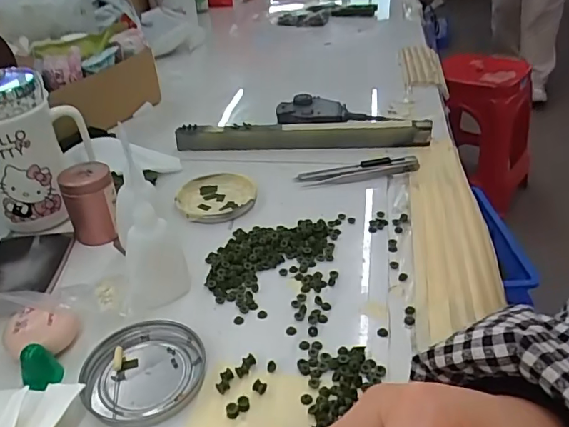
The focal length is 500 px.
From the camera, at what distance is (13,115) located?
0.416 metres

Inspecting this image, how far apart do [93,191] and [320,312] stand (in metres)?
0.220

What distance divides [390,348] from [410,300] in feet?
0.157

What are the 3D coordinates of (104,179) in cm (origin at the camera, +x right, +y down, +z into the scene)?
(-15.7, -3.0, 43.0)

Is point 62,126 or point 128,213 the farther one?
point 62,126

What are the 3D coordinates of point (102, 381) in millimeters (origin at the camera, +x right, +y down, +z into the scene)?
(-119, 110, 322)

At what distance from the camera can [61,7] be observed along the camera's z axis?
2.329ft

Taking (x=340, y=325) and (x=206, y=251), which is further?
(x=206, y=251)

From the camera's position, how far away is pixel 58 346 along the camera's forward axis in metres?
0.339

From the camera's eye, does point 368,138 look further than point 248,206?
Yes

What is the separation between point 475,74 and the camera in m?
1.801

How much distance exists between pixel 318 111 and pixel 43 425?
45.4 centimetres

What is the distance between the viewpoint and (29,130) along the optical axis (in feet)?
1.392

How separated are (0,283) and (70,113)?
0.165 metres

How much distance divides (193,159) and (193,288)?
230 mm

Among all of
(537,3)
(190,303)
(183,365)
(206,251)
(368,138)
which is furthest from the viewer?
(537,3)

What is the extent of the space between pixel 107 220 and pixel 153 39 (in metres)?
0.704

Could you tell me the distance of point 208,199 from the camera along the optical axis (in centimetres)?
50.7

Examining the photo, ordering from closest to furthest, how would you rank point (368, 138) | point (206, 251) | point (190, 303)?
point (190, 303) → point (206, 251) → point (368, 138)

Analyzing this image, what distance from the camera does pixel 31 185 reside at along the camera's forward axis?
44.1cm

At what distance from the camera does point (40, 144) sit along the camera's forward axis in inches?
17.32

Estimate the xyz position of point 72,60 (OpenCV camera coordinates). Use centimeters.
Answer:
(-25.5, -18.4, 59.1)

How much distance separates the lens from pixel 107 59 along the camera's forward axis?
633 mm
